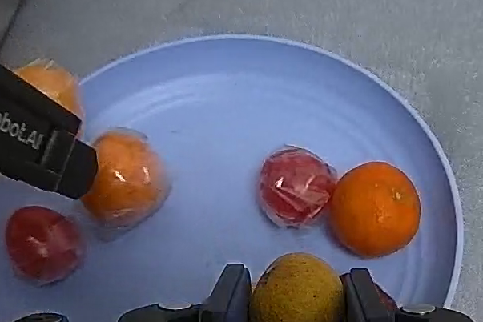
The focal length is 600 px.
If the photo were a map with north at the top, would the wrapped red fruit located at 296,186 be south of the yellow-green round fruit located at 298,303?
No.
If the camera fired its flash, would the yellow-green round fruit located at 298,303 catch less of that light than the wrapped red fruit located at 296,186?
No.
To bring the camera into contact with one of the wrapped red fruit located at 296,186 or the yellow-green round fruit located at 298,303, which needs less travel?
The yellow-green round fruit.
